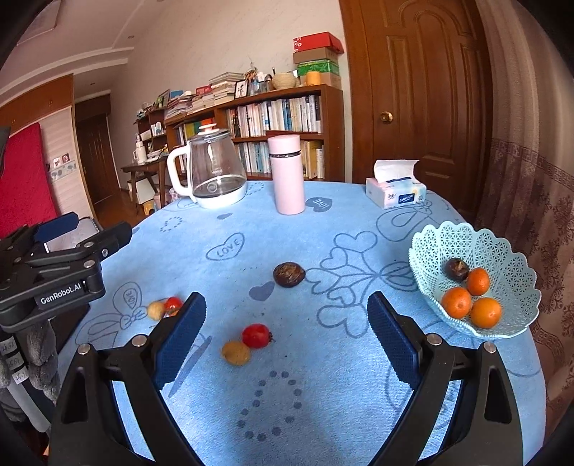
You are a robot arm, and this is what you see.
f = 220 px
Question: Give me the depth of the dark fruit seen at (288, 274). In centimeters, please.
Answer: 28.0

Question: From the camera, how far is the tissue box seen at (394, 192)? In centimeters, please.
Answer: 43.1

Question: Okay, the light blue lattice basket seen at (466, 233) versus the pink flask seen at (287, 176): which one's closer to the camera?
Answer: light blue lattice basket

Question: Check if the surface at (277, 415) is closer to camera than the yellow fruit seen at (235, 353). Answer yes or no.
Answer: Yes

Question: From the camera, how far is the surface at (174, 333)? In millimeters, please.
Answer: 75

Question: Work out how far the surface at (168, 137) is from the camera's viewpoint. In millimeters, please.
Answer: 1762

